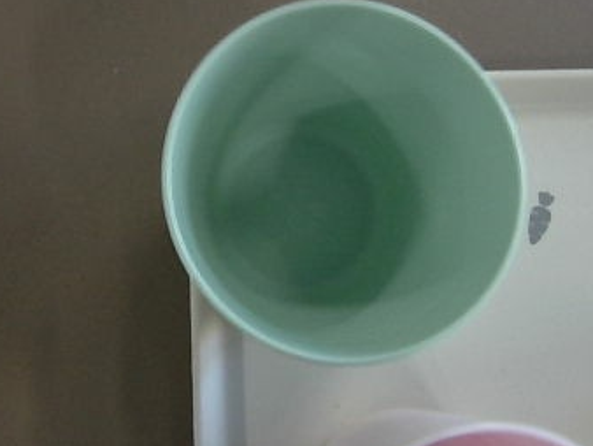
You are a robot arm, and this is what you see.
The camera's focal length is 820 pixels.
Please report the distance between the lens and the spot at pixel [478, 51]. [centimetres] 26.7 cm.
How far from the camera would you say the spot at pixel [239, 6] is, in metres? 0.257 m.
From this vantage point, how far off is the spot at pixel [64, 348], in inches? 9.6 in.
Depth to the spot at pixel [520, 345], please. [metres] 0.260 m.
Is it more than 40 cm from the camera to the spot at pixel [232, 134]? No.
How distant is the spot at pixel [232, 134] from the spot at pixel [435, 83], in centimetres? 7.4 cm.
